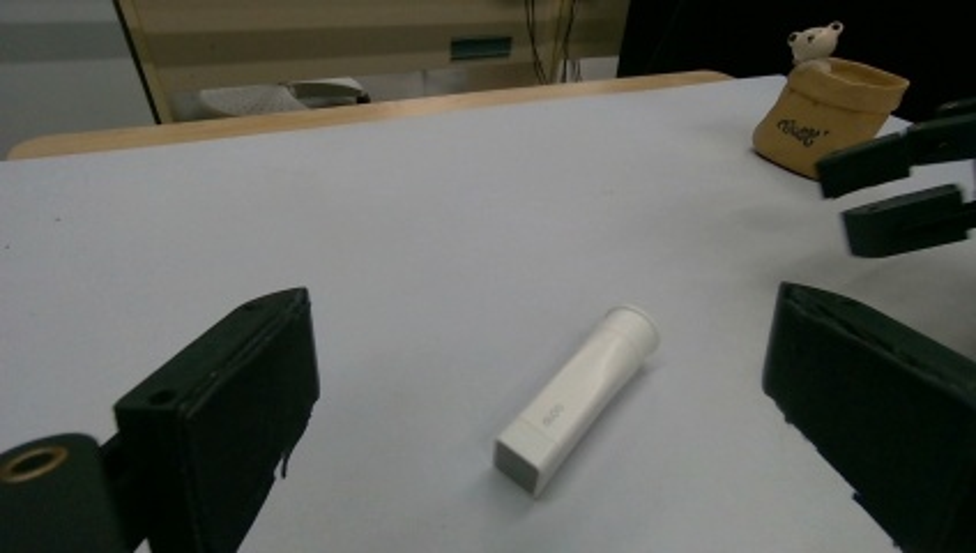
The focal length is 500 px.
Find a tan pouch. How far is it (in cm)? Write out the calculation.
Pixel: (839, 100)
Endpoints: (793, 170), (859, 64)
Size in pixels = √((859 - 793)² + (170 - 64)²) = 125 px
True size ≈ 9.6 cm
Distance from the camera = focal length × true size / size in pixels = 500 × 9.6 / 125 = 38.4 cm
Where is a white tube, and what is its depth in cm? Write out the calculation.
Pixel: (539, 436)
Endpoints: (556, 378), (597, 411)
Size in pixels = √((597 - 556)² + (411 - 378)²) = 53 px
True size ≈ 1.9 cm
Distance from the camera = focal length × true size / size in pixels = 500 × 1.9 / 53 = 17.9 cm
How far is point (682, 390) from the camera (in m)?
0.217
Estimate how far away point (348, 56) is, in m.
1.354
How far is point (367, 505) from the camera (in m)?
0.167
